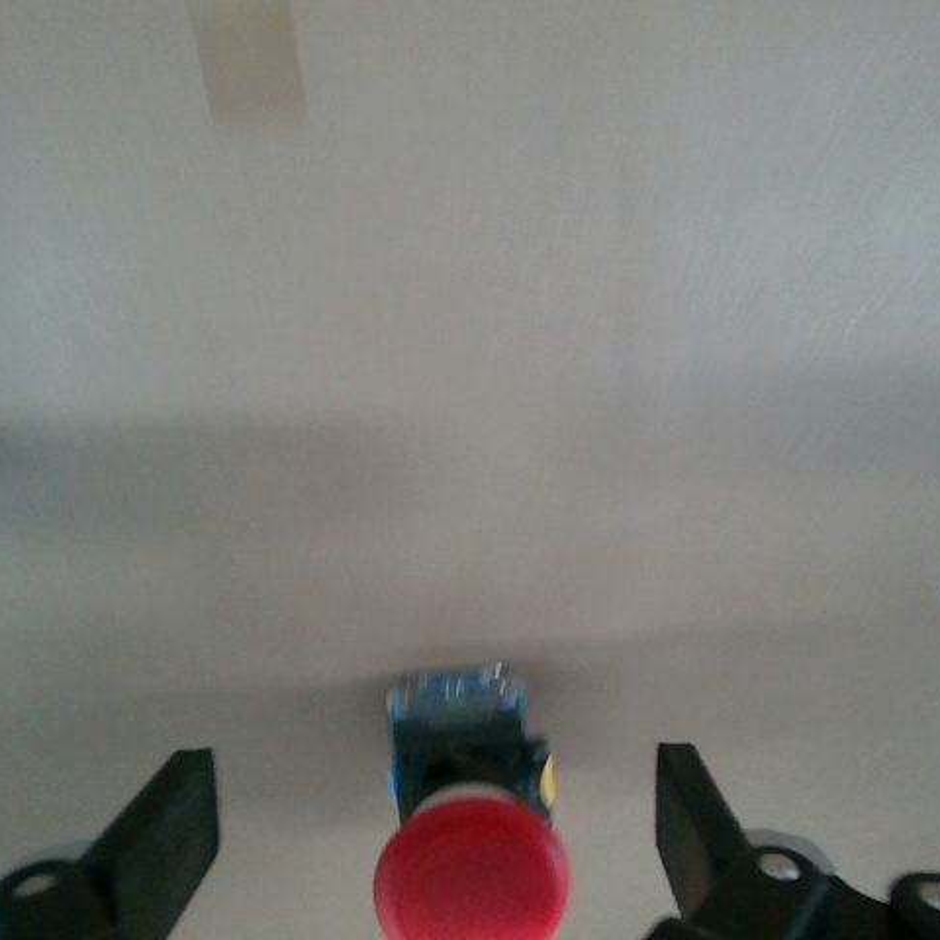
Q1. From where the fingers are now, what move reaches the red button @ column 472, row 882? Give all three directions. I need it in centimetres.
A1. right: 0.8 cm, down: 1.3 cm, back: 2.2 cm

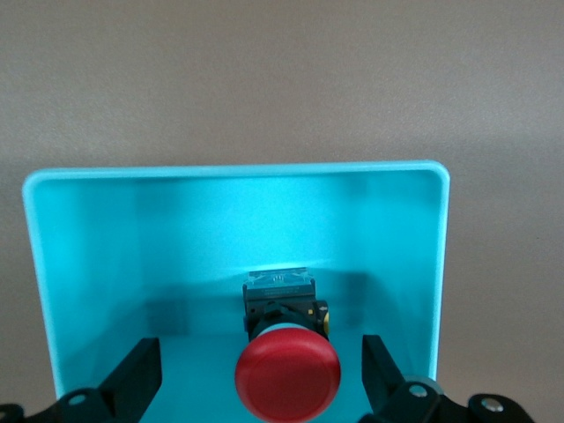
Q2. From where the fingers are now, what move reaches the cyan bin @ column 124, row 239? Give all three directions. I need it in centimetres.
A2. left: 7.2 cm, up: 4.9 cm, forward: 1.4 cm

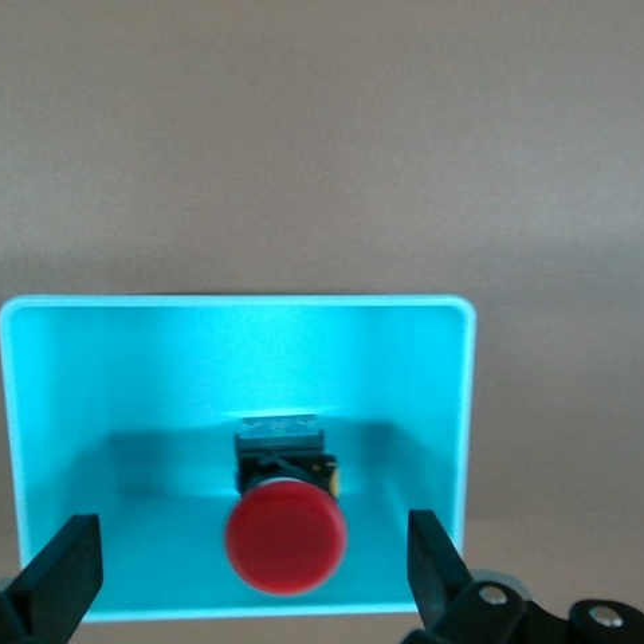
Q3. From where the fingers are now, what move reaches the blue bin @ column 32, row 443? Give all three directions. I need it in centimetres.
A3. left: 7.3 cm, up: 2.4 cm, forward: 0.5 cm

